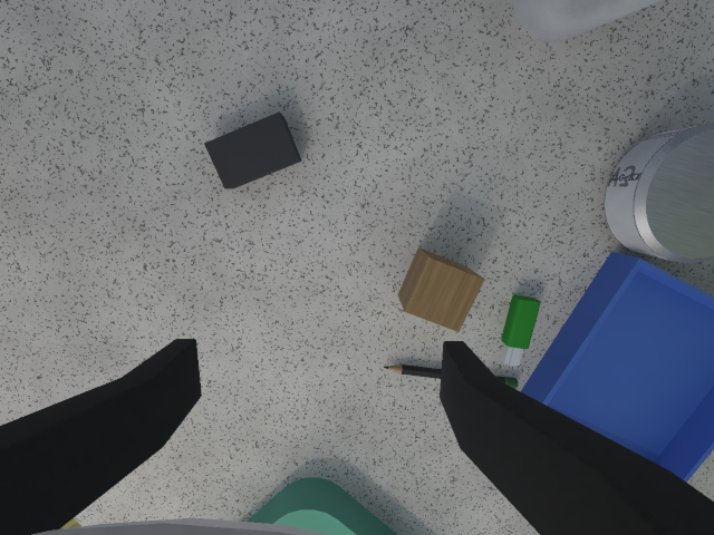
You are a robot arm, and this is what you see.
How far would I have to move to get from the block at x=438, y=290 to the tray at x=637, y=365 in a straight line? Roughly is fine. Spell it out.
one hundred eighty-four millimetres

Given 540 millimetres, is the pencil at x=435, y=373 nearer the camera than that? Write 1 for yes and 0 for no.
1

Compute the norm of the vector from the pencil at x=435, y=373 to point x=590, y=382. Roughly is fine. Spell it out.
one hundred twenty-four millimetres

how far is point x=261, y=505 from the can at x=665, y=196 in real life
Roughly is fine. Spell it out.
three hundred seventy-eight millimetres

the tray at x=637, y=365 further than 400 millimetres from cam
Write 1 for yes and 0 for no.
0

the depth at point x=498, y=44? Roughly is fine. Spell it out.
two hundred twenty-five millimetres

